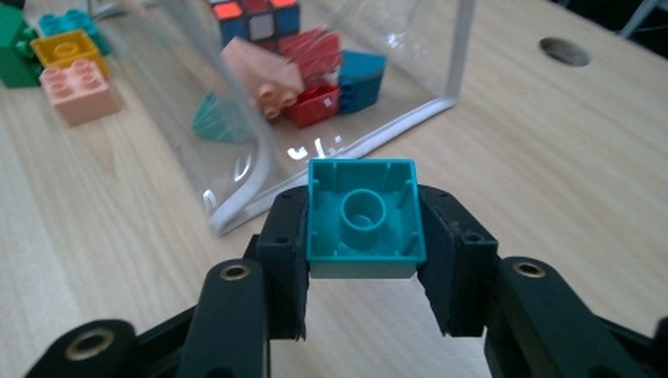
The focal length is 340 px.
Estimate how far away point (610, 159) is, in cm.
25.0
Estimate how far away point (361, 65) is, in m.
0.233
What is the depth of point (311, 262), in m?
0.086
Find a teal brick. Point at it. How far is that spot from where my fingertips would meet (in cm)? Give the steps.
Where the fingertips would meet: pixel (360, 209), depth: about 11.2 cm
Teal brick: pixel (363, 218), depth: about 10.3 cm
Forward = object depth - fingertip depth = 10.3 - 11.2 = -0.9 cm
Right of the fingertips: about 0.0 cm
Down from the fingertips: about 0.2 cm
Straight-line distance = sqrt(forward^2 + right^2 + down^2) = sqrt((-0.9)^2 + 0.0^2 + 0.2^2) = 0.9 cm
